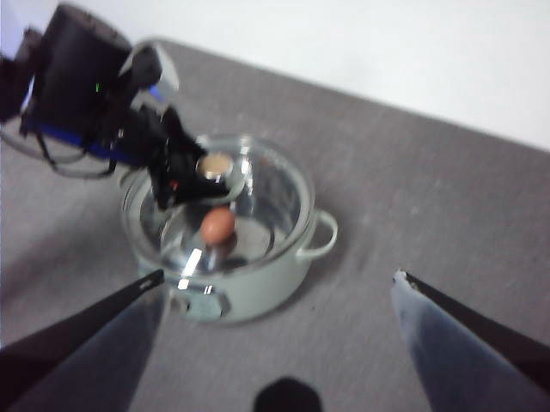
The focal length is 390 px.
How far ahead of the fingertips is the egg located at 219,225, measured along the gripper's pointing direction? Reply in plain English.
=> Estimated 0.371 m.
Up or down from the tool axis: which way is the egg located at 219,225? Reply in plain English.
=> Move the gripper down.
